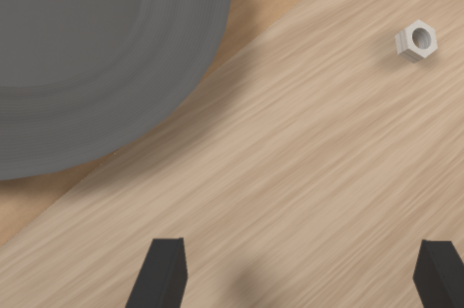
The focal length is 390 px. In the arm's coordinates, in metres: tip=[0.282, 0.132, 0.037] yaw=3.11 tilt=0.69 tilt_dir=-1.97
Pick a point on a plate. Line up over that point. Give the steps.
Plate: at (88, 53)
Where the gripper would land if lowered vertically: (266, 242)
Error right in the picture ≈ -0.080 m
Error up in the picture ≈ 0.080 m
Picture right, in the arm's axes = (cos(yaw), sin(yaw)) = (cos(3.11), sin(3.11)) = (-1.000, 0.032)
Picture up, in the arm's axes = (-sin(yaw), cos(yaw)) = (-0.032, -1.000)
Move = error right × picture right + error up × picture up = -0.080 × (-1.000, 0.032) + 0.080 × (-0.032, -1.000) = (0.077, -0.083) m
Goal = tip + move = (0.282, 0.132) + (0.077, -0.083) = (0.359, 0.049) m
Length of the move = √(0.077² + (-0.083)²) = 0.113 m
Lined up before moving (within 0.02 m)? 0.113 ≥ 0.02, so no
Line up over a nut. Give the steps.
Nut: at (421, 36)
Where the gripper would land if lowered vertically: (266, 242)
Error right in the picture ≈ 0.088 m
Error up in the picture ≈ 0.112 m
Picture right, in the arm's axes = (cos(yaw), sin(yaw)) = (cos(3.11), sin(3.11)) = (-1.000, 0.032)
Picture up, in the arm's axes = (-sin(yaw), cos(yaw)) = (-0.032, -1.000)
Move = error right × picture right + error up × picture up = 0.088 × (-1.000, 0.032) + 0.112 × (-0.032, -1.000) = (-0.092, -0.109) m
Goal = tip + move = (0.282, 0.132) + (-0.092, -0.109) = (0.190, 0.023) m
Length of the move = √((-0.092)² + (-0.109)²) = 0.143 m
Lined up before moving (within 0.02 m)? 0.143 ≥ 0.02, so no
